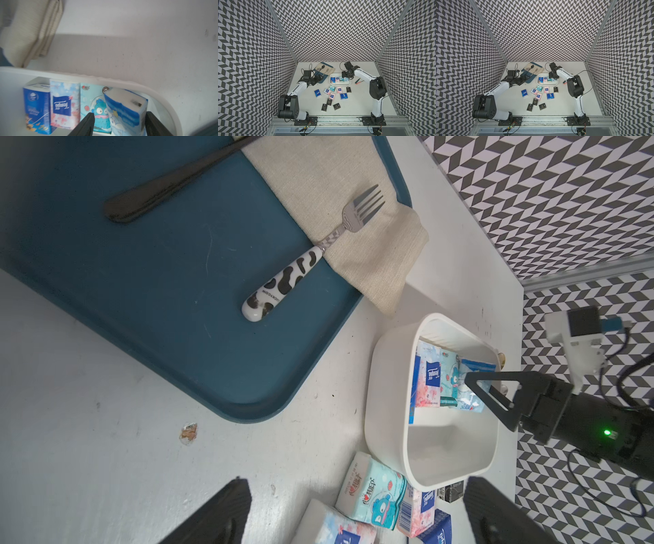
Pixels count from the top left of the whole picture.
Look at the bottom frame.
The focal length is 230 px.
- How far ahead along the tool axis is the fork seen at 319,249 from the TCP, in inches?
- 6.0 in
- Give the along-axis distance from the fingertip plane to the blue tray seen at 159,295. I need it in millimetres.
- 78 mm
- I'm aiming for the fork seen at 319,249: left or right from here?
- left
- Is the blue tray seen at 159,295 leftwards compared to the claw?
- yes
